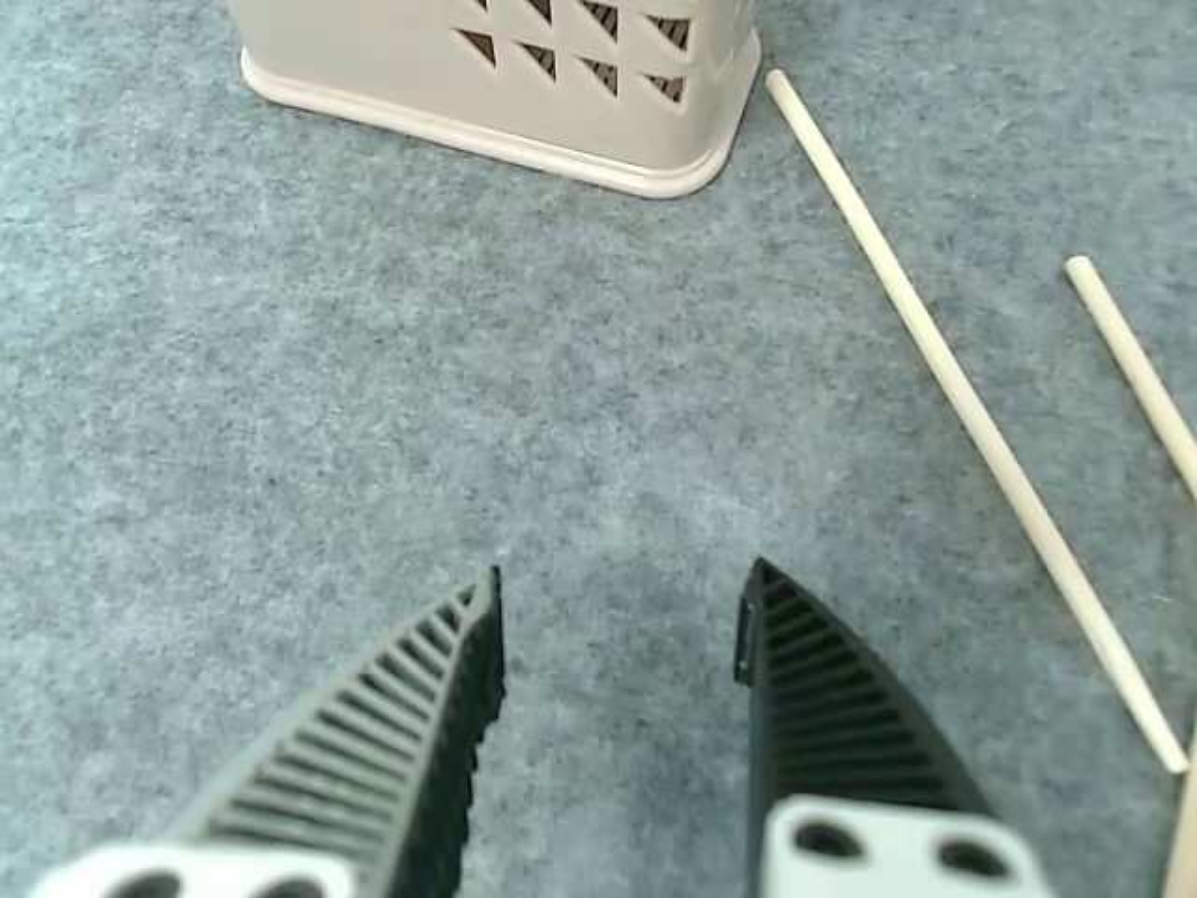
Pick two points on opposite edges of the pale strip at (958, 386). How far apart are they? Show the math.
Real size: about 19.5 cm
Edge pixels: (774, 70), (1181, 770)
Size in pixels = sqrt((1181 - 774)^2 + (770 - 70)^2) = 810 px
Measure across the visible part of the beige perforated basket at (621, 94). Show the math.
Real size: about 13.5 cm
Edge pixels: (268, 98), (745, 98)
Size in pixels = 745 - 268 = 477 px
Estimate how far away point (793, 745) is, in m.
0.085
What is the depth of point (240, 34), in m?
0.230
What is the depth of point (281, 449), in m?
0.205
